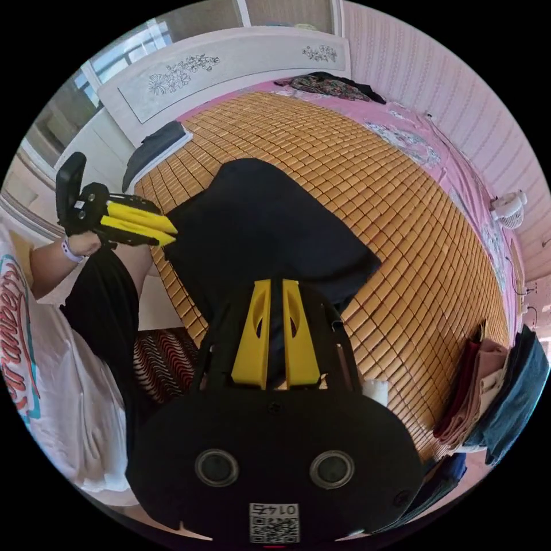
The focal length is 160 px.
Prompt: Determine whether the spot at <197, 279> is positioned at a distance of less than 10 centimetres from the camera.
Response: No

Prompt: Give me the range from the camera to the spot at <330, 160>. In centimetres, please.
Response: Estimated at 32.4 centimetres.

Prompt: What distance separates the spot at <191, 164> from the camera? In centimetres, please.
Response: Depth: 35.9 centimetres.

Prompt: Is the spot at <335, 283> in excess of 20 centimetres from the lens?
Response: Yes

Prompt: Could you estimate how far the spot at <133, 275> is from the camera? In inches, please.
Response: Close to 12.1 inches.

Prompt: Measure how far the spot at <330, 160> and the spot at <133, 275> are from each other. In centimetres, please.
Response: It comes to 56.4 centimetres.

